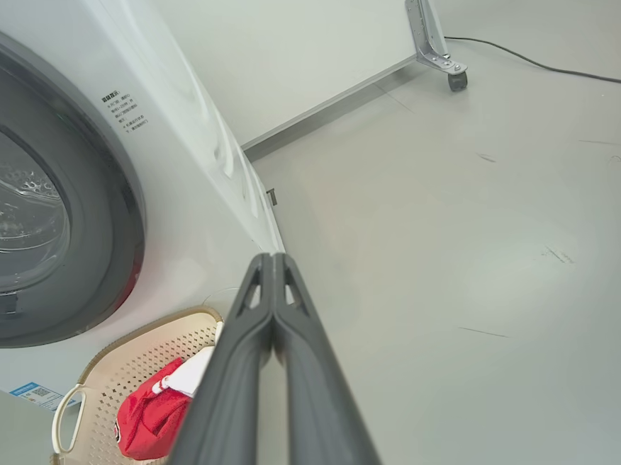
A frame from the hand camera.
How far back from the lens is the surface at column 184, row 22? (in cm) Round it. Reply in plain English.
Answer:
The distance from the camera to the surface at column 184, row 22 is 88 cm.
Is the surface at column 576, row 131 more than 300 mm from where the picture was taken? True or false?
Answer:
true
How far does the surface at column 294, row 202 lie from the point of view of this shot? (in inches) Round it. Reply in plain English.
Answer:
Seen from the camera, the surface at column 294, row 202 lies at a depth of 37 in.
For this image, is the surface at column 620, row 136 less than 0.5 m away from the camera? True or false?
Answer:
false
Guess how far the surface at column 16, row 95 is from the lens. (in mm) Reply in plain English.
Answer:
The surface at column 16, row 95 has a depth from the camera of 317 mm.
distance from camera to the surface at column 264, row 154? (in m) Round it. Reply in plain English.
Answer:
The camera is separated from the surface at column 264, row 154 by 1.22 m.
